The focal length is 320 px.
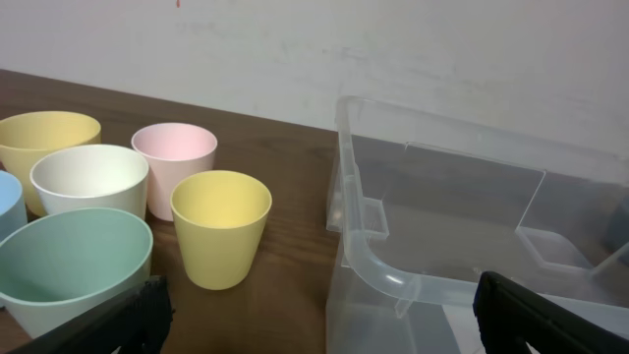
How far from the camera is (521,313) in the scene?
0.068m

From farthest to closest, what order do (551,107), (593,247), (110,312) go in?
(551,107)
(593,247)
(110,312)

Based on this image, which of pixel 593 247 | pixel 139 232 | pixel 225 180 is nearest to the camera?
pixel 139 232

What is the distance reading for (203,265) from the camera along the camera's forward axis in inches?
9.94

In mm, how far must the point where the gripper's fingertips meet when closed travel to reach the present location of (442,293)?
85

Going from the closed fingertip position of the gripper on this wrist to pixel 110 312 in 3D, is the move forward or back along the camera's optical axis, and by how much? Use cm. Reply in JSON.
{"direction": "back", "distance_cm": 2.5}

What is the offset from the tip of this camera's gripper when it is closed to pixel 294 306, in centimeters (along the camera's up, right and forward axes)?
(-7.9, -1.9, 18.6)

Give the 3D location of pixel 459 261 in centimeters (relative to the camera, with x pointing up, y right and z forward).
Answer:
(-9.7, 16.6, 37.1)

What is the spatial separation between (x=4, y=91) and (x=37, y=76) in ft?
0.272

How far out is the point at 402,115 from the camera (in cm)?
37.0

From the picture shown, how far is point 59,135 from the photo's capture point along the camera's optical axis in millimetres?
312

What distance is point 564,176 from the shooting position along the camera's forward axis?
1.368ft

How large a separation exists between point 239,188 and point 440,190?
27.4 cm

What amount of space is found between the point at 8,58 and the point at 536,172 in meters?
0.856

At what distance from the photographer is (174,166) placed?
288 mm

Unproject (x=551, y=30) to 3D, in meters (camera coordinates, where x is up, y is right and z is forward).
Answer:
(0.245, 0.392, 0.527)

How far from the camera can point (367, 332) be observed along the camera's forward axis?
21.1cm

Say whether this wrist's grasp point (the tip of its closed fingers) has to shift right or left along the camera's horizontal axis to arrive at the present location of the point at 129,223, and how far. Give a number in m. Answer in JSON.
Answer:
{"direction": "left", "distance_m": 0.127}

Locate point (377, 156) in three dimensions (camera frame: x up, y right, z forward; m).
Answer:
(0.026, 0.076, 0.398)

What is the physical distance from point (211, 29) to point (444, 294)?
533 millimetres

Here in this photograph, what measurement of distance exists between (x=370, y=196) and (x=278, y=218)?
0.132m

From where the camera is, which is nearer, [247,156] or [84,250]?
[84,250]

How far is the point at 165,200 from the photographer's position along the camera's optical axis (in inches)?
12.22

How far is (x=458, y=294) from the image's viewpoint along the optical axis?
15.1 centimetres

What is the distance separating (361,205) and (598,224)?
400 millimetres

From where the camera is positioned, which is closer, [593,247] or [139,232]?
[139,232]
